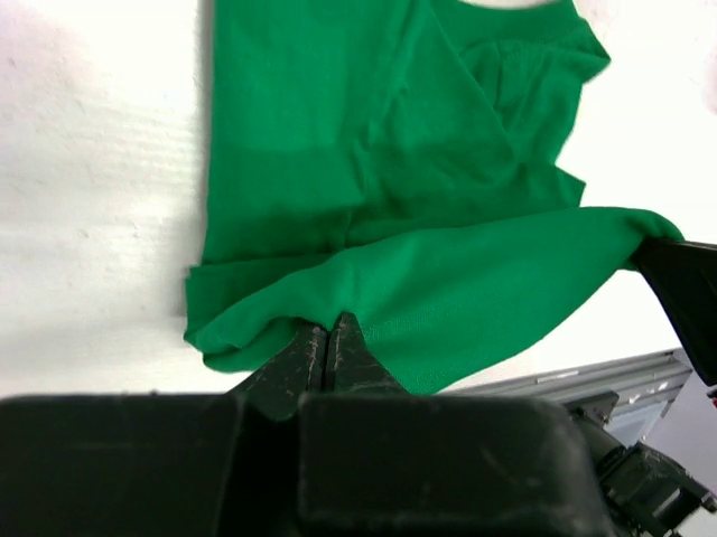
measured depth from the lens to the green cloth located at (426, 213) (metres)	0.258
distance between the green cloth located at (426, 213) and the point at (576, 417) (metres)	0.394
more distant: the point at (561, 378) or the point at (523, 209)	point at (561, 378)
